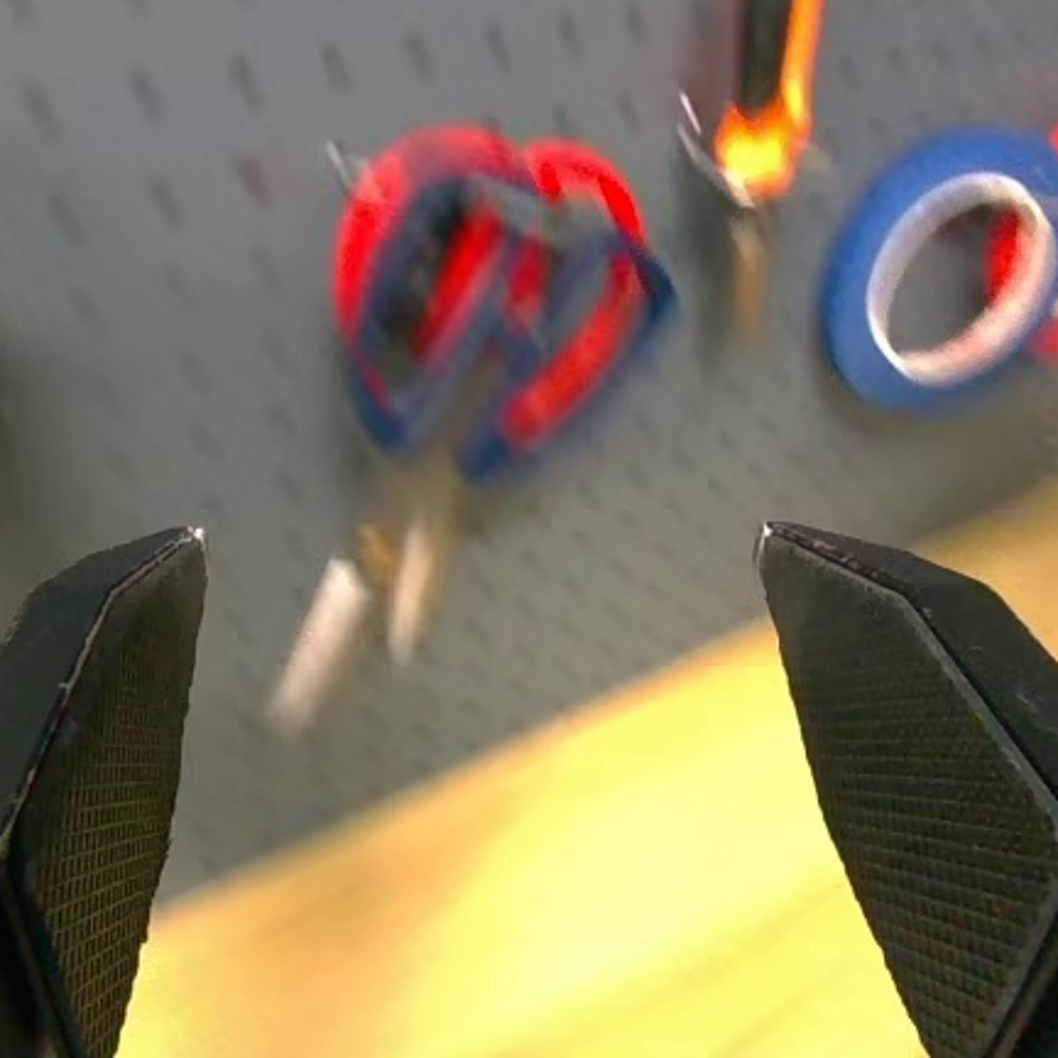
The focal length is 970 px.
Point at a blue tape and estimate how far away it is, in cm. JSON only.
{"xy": [963, 170], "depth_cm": 35.5}
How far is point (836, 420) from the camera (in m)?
0.416
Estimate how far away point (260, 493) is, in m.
0.301
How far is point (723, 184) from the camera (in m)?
0.306
